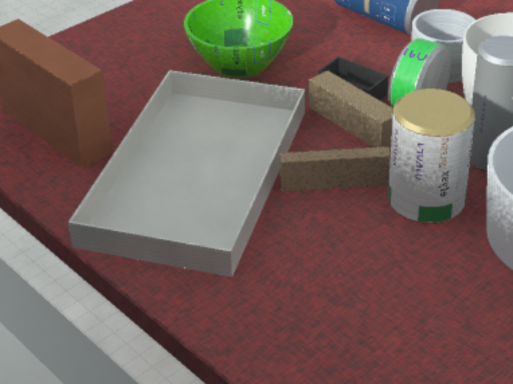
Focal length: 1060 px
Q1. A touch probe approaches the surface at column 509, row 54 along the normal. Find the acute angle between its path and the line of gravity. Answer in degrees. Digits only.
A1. 2

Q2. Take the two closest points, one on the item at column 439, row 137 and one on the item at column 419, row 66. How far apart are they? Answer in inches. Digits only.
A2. 2.9

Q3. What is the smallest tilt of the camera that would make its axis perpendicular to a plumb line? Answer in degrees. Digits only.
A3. 39

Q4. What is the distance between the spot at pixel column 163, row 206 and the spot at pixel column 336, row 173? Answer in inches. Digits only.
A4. 6.8

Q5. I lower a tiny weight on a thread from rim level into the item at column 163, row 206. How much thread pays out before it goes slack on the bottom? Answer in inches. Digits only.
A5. 1.1

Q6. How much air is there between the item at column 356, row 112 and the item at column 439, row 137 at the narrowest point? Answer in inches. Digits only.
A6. 2.0

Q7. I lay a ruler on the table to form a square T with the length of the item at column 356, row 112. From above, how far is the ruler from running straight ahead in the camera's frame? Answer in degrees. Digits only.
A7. 50

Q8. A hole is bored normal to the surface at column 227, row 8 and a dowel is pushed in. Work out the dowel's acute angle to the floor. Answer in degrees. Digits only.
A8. 21

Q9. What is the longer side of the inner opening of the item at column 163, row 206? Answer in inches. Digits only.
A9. 10.3

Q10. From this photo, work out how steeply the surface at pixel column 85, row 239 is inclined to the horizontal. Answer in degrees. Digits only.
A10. 90

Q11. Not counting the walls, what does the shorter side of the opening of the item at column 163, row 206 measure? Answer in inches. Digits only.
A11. 6.0

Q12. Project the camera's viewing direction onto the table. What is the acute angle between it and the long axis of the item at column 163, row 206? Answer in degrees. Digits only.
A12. 17

